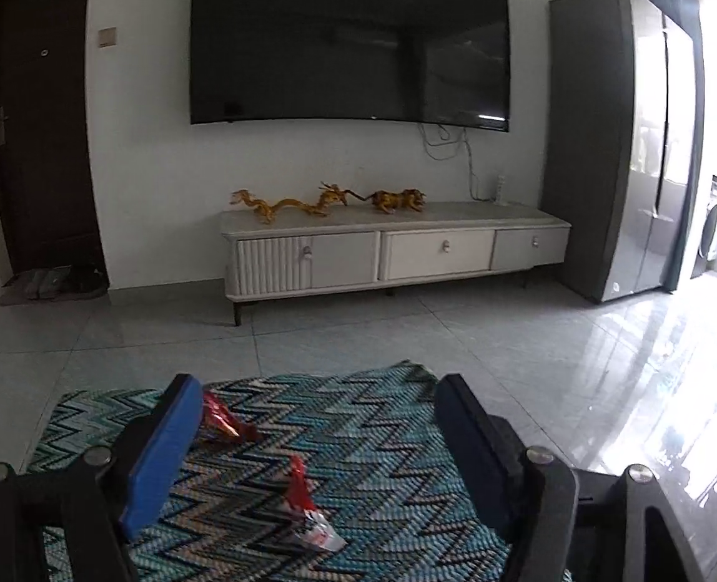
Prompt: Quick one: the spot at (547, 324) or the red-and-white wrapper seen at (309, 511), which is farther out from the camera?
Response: spot at (547, 324)

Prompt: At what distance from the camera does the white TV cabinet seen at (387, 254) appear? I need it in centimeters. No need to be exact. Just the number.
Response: 164

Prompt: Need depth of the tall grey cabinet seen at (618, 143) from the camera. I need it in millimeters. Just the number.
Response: 1537

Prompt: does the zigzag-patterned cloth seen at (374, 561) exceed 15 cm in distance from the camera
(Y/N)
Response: Y.

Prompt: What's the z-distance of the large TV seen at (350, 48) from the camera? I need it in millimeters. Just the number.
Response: 1415

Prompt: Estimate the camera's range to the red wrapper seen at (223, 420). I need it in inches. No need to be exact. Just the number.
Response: 16

